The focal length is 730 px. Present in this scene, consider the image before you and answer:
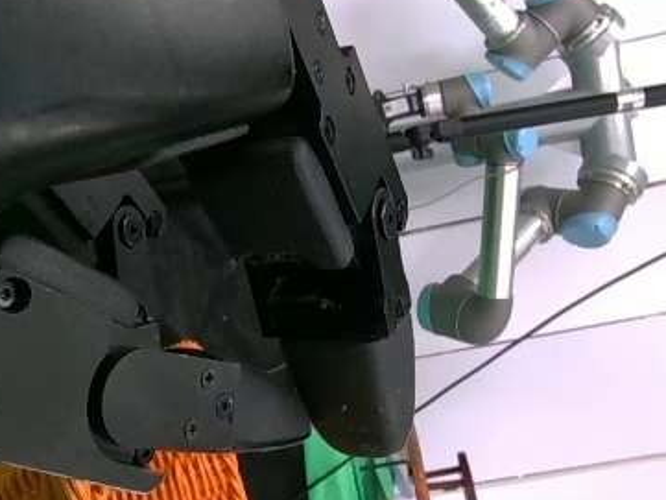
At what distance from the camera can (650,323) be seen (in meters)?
2.140

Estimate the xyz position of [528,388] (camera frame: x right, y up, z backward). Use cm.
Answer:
(58.4, -41.5, -215.4)

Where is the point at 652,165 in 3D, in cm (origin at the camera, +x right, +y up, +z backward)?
(88.0, 23.2, -203.2)

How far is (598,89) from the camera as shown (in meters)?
1.733

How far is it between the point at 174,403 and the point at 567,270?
84.13 inches

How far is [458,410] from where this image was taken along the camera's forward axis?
7.102ft

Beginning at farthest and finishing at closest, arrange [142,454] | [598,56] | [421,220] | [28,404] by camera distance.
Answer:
[421,220] > [598,56] > [142,454] > [28,404]

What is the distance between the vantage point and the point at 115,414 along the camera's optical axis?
9.9 centimetres

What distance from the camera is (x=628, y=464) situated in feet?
7.020

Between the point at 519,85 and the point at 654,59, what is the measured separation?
23.54 inches

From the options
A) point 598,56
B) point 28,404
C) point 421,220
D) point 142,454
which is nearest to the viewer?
point 28,404

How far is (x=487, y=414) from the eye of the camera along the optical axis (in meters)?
2.158

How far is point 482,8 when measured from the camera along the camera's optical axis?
164.5cm

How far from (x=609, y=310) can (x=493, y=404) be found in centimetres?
44.2

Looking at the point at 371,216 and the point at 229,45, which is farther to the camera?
the point at 371,216

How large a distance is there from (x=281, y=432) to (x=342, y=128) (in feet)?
0.213

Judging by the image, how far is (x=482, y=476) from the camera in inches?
84.94

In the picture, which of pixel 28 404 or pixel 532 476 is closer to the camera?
pixel 28 404

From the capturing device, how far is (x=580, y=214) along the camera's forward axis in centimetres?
171.3

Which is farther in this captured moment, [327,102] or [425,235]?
[425,235]

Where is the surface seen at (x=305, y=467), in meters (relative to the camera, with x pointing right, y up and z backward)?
(-0.034, -0.269, -0.876)

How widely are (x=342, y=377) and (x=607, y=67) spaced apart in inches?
69.10

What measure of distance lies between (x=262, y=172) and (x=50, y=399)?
0.145ft
